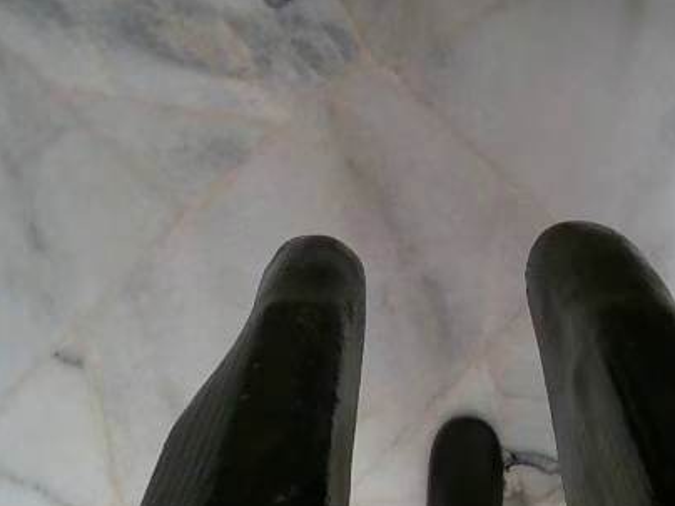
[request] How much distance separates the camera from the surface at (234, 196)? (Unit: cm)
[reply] 69.0
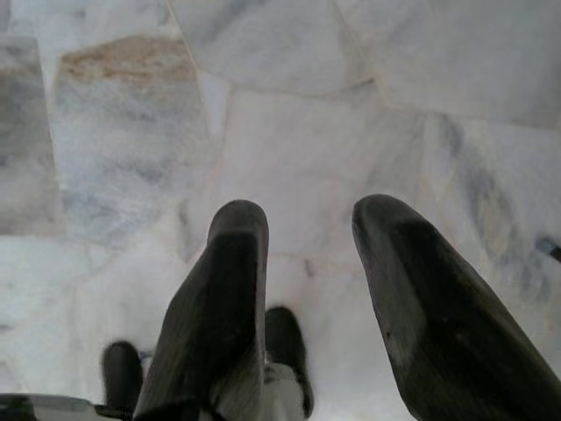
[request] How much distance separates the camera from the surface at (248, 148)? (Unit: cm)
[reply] 67.4
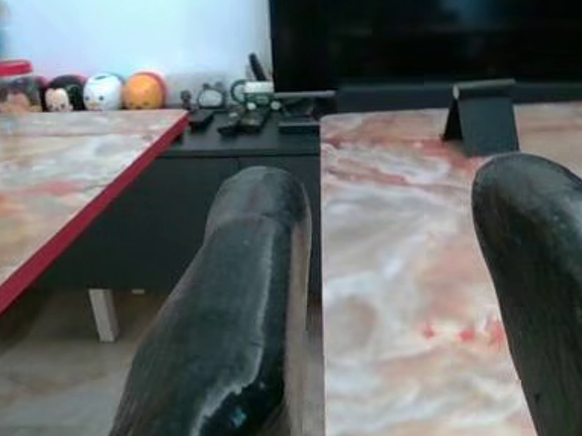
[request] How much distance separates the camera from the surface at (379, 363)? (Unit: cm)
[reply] 34.0
